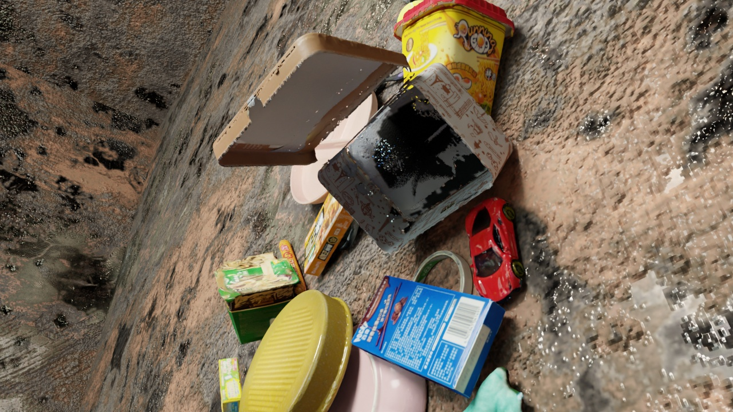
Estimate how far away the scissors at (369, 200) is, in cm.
73.9
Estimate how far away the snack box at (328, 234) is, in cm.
78.0
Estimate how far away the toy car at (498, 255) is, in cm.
50.5
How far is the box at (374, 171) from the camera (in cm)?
53.8
